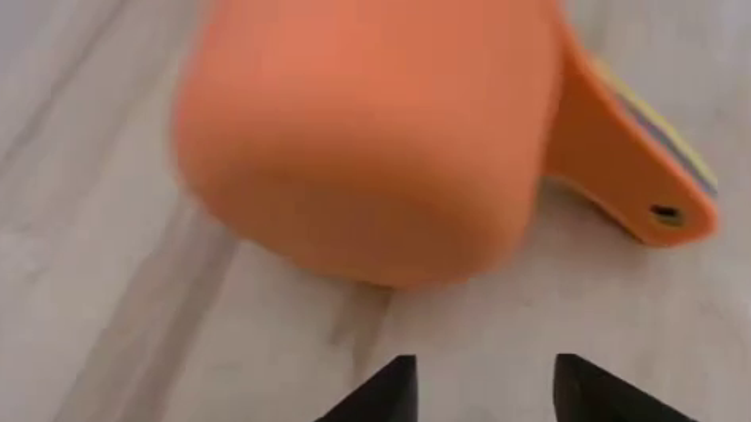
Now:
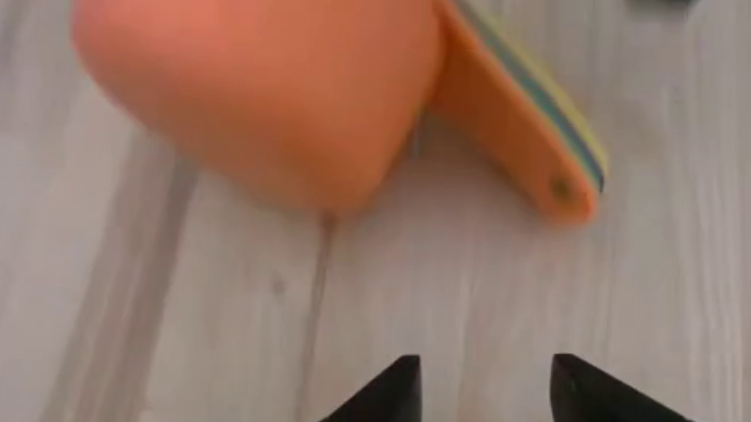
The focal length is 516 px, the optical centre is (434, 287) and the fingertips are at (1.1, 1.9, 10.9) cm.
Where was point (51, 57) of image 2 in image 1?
[77, 147]
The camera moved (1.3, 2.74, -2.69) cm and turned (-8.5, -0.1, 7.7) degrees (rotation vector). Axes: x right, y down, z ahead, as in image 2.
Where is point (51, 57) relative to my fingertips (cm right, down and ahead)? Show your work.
Same point in image 1: (77, 147)
Lens distortion: small
Corrected for the turn = (77, 147) rotated by (8.5, 0.1, -7.7) degrees = (40, 114)
Disparity in y = 114 - 57 = 57 px
Pixels from centre = 114 - 287 = -173 px
Depth = (focal length · move down - pixels from centre · move ahead) / disparity = (516 · 2.74 - (-173) · (-2.69)) / 57 = (1413.84 - 465.37) / 57 = 948.47 / 57 = 16.6 cm
Right of the camera ≈ -12.5 cm
Down from the camera ≈ -7.5 cm
Offset = (right, down, depth) - fingertips = (-12.5, -7.5, 16.6) - (1.1, 1.9, 10.9) = (-13.6, -9.4, 5.7) cm
Would the fingertips close on that exact spot? no
